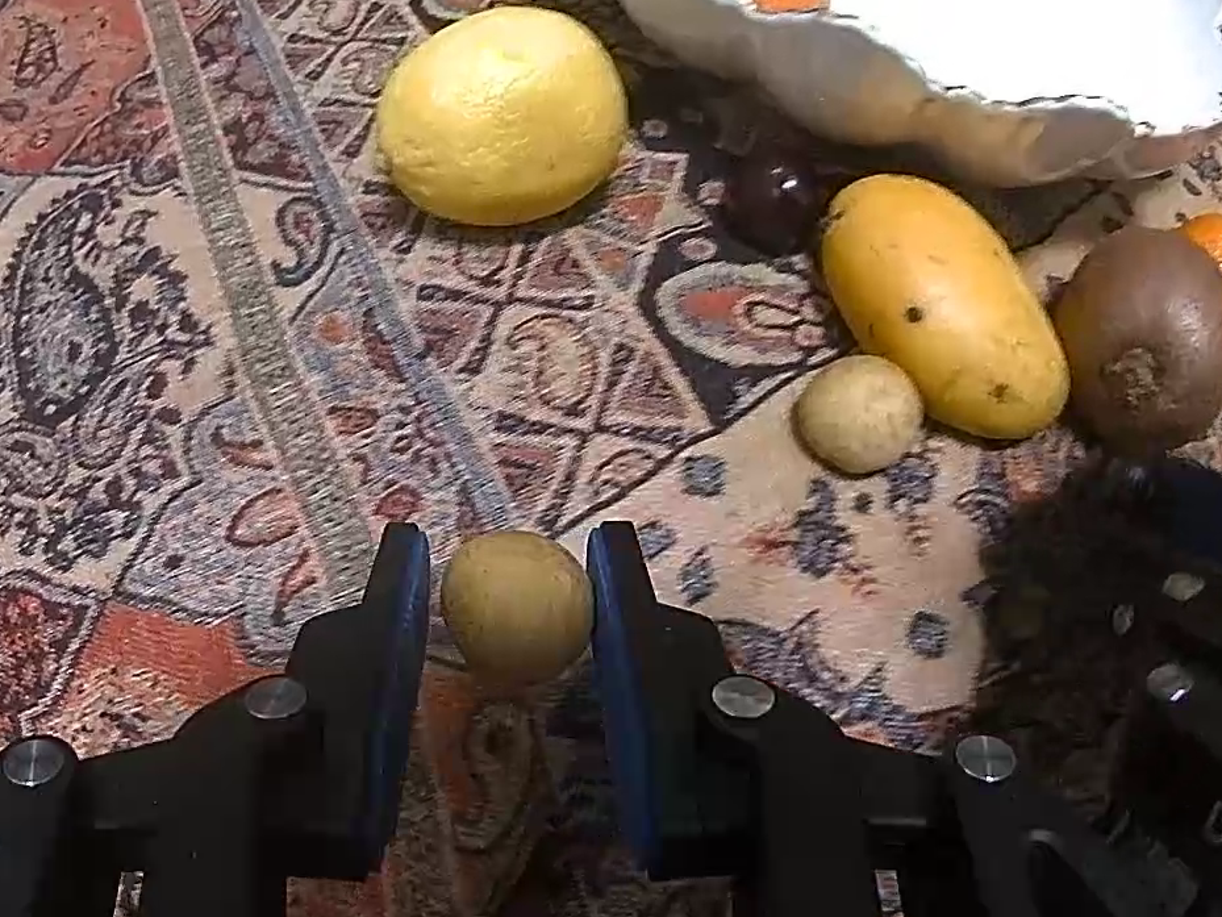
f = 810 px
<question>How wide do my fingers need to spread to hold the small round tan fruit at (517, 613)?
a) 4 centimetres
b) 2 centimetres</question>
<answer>b) 2 centimetres</answer>
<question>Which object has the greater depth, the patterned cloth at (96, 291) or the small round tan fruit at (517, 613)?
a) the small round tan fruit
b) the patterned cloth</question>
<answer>b) the patterned cloth</answer>
